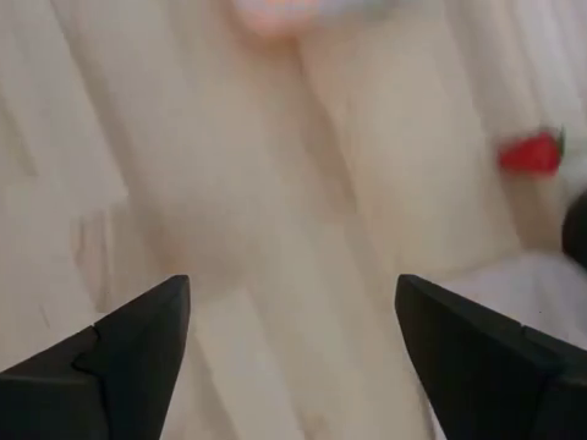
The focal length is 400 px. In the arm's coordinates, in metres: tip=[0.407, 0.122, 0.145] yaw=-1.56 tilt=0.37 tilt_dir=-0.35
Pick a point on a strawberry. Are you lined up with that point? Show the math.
Strawberry: pixel (532, 153)
Going straight down, the gripper lands at: (249, 247)
Error right in the image ≈ 0.196 m
Error up in the image ≈ 0.065 m
Image right, in the arm's axes = (cos(yaw), sin(yaw)) = (cos(-1.56), sin(-1.56)) = (0.011, -1.000)
Image up, in the arm's axes = (-sin(yaw), cos(yaw)) = (1.000, 0.011)
Move = error right × image right + error up × image up = 0.196 × (0.011, -1.000) + 0.065 × (1.000, 0.011) = (0.067, -0.195) m
Target = tip + move = (0.407, 0.122) + (0.067, -0.195) = (0.474, -0.073) m
Length of the move = √(0.067² + (-0.195)²) = 0.206 m
Lined up (within 0.02 m)? 0.206 ≥ 0.02, so no
